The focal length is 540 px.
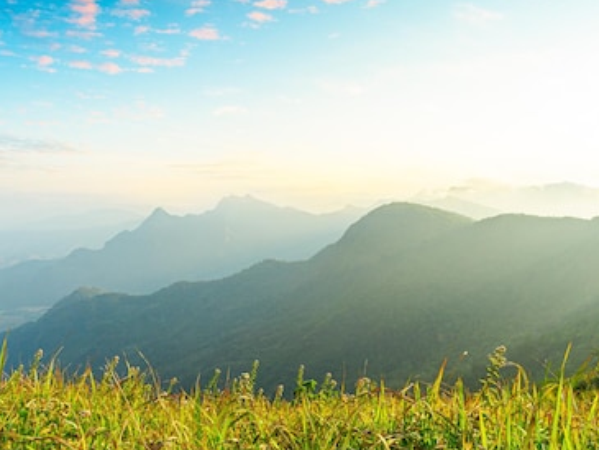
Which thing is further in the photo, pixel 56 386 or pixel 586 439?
pixel 56 386

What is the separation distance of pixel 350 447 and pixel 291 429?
80 centimetres

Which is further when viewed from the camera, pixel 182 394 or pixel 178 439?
pixel 182 394

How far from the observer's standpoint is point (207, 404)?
5.73 metres

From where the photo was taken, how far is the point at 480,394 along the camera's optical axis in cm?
541

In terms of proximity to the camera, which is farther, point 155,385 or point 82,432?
point 155,385

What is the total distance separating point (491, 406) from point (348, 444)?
1.56m

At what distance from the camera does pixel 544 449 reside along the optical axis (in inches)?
151

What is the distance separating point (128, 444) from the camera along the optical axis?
3.87m

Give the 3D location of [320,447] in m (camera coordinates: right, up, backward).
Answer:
(0.15, -1.53, -3.78)

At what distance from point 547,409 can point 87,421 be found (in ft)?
12.5

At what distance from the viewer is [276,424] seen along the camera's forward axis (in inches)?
174

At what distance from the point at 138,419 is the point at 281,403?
8.12ft

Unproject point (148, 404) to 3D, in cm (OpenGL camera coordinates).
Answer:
(-158, -188, -579)

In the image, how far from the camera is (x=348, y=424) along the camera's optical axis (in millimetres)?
4264

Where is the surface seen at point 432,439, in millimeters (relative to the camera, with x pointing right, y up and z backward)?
(992, -1585, -4024)

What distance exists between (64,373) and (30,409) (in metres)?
3.11

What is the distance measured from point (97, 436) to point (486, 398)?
3.41 meters

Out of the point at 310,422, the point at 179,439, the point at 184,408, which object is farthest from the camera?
the point at 184,408

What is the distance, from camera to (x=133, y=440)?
4080mm

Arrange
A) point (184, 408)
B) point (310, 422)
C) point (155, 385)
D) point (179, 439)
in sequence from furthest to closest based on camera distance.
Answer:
point (155, 385) > point (184, 408) > point (310, 422) > point (179, 439)

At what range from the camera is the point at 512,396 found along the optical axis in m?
5.03

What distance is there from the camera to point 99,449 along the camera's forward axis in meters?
3.80
